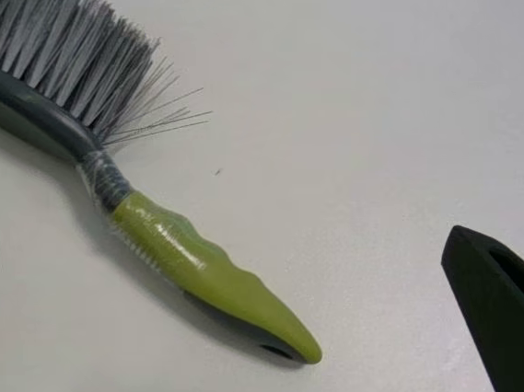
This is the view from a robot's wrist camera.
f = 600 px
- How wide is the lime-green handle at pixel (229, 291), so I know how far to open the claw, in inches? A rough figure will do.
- 1 in wide.
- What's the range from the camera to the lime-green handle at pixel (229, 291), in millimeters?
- It's 270 mm away.
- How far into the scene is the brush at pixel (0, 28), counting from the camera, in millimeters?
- Roughly 290 mm from the viewpoint.
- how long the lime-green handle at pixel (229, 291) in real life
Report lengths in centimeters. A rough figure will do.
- It comes to about 12 cm.
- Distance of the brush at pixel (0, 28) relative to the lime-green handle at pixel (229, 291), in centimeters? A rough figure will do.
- I'd say 17 cm.
